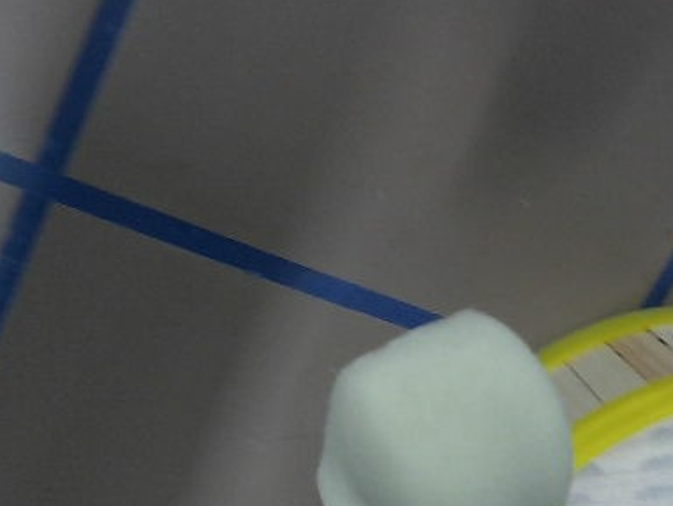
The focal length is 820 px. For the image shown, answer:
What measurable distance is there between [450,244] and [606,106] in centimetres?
7.8

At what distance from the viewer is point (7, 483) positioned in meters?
0.33

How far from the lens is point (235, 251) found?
1.014ft

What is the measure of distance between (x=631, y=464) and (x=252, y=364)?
0.16m

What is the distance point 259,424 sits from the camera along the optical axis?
0.33 m

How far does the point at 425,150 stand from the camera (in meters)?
0.30

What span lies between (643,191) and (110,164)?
20.2 centimetres

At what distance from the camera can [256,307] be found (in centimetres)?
31.7

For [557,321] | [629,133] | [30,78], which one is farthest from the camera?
[557,321]

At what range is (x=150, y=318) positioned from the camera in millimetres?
314

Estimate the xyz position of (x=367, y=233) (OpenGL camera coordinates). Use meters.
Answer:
(0.012, 0.007, -0.312)

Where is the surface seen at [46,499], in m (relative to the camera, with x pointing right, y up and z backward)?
(-0.117, -0.100, -0.333)

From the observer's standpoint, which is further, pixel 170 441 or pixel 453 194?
pixel 170 441

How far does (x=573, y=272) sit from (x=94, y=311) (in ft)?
0.61

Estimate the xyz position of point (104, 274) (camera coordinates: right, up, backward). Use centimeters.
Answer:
(-8.5, -0.8, -30.7)

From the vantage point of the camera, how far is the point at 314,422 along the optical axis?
1.095 feet

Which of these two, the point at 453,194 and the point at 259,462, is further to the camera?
the point at 259,462

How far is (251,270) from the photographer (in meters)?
0.31

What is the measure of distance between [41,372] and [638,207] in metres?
0.24

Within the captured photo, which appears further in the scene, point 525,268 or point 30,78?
point 525,268

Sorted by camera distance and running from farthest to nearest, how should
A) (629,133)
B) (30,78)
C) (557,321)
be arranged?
(557,321), (629,133), (30,78)

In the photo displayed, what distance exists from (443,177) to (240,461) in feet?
0.47

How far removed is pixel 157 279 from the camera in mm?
310
